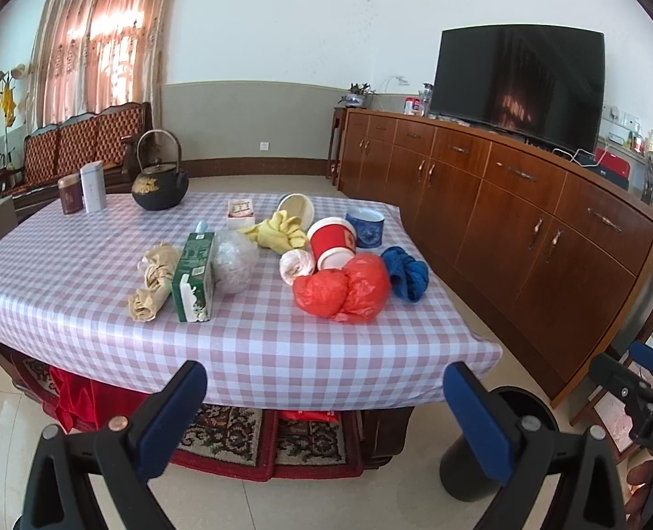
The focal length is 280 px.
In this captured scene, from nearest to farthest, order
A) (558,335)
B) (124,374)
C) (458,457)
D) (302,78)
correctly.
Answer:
(124,374), (458,457), (558,335), (302,78)

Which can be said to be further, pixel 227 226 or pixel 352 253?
pixel 227 226

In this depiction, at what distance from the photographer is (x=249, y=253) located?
354 mm

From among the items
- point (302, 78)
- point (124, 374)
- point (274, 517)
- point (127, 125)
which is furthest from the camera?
point (302, 78)

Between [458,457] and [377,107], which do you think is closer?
[458,457]

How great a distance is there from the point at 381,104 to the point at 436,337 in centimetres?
255.5

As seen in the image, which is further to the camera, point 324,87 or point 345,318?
point 324,87

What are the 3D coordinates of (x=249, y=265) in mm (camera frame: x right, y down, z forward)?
(-97, 0, 349)

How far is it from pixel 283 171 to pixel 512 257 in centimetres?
239.5

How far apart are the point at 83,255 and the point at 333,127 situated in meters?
2.647

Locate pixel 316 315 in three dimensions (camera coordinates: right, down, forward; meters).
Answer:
(-0.012, 0.058, 0.320)

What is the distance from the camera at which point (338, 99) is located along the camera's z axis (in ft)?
8.292

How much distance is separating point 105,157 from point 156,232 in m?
2.351

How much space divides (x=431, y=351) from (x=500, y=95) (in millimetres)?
1495

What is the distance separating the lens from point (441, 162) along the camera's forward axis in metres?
1.272

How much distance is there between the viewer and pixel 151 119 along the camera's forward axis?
1997 mm

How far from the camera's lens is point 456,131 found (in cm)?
113.6

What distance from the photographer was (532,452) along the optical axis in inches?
1.90

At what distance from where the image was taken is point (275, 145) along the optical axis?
2.632 meters

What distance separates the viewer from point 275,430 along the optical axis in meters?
0.505

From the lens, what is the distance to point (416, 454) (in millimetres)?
580

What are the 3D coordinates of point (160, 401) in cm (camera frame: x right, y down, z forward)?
(-5.5, 4.4, 7.2)

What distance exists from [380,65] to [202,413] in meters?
3.057
